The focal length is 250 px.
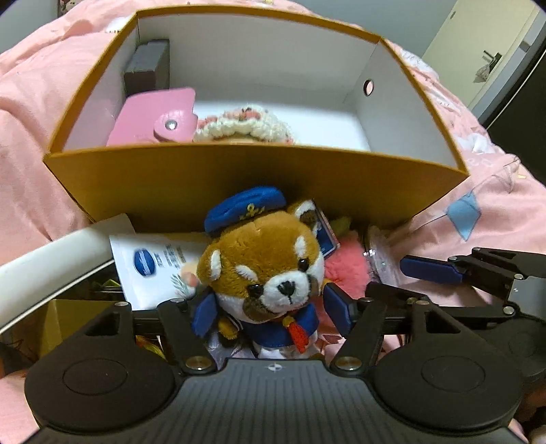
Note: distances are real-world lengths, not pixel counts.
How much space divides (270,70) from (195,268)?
268mm

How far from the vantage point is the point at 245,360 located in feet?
0.206

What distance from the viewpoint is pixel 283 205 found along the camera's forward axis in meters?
0.140

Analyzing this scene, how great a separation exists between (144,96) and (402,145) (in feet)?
0.866

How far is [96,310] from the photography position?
0.394 ft

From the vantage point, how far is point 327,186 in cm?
16.2

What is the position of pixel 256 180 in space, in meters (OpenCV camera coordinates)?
(-0.011, -0.028, 0.148)

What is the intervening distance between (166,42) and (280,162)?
22.5cm

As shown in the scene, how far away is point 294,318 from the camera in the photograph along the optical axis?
14.4 cm

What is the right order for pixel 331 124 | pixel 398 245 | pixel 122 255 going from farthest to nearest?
pixel 331 124
pixel 398 245
pixel 122 255

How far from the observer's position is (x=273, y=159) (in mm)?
131

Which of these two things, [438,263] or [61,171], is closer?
[61,171]

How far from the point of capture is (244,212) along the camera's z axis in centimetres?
12.6

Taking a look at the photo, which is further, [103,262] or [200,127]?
[200,127]

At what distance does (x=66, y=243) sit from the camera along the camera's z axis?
0.382ft

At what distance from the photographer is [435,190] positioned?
180mm

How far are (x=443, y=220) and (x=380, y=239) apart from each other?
7.2 centimetres

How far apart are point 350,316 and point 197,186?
0.357 ft

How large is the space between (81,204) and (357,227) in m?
0.222

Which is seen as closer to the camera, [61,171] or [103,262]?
[61,171]

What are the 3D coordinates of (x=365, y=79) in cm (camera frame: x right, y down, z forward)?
(12.3, -20.2, 28.5)

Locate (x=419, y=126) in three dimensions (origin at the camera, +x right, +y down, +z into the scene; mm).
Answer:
(144, -102, 211)

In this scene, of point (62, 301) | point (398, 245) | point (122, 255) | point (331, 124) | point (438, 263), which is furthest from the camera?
point (331, 124)
